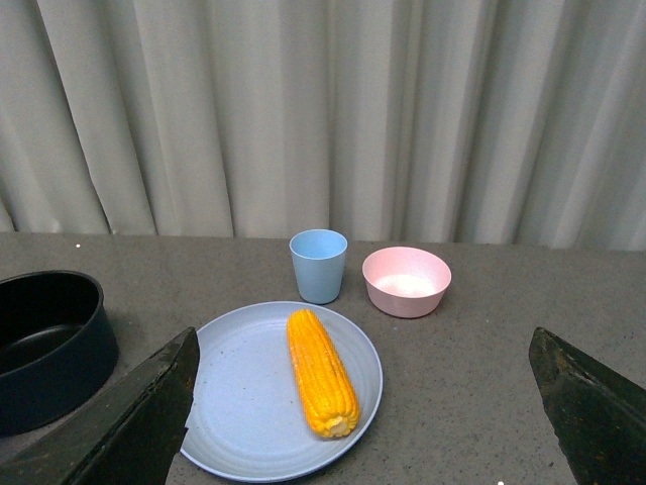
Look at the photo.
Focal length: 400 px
<question>How far off is point (x=280, y=273) from whoever took this picture (m)? Tell me briefly.</question>
<answer>Approximately 0.63 meters.</answer>
<question>please estimate depth for point (x=246, y=69)
(Unit: m) Answer in a sentence.</question>
<answer>It's roughly 0.58 meters from the lens.</answer>
<question>How far away from the viewer does point (x=631, y=270) sit (m)? Answer in a sentence.</question>
<answer>Point (x=631, y=270) sits about 0.63 meters away.</answer>
<question>how far is point (x=449, y=194) from point (x=280, y=273) in real life
(Unit: m) Answer in a sentence.</question>
<answer>It's about 0.31 meters.</answer>
<question>Does point (x=36, y=25) lie beyond 0.33 meters of the camera? Answer yes or no.</question>
<answer>yes</answer>
<question>How far is point (x=506, y=83) from me, looking through this camera (m)? Tell me briefly.</question>
<answer>0.59 meters, roughly.</answer>
<question>Is point (x=357, y=26) more than 1 meter from where the picture was taken? Answer yes or no.</question>
<answer>no</answer>
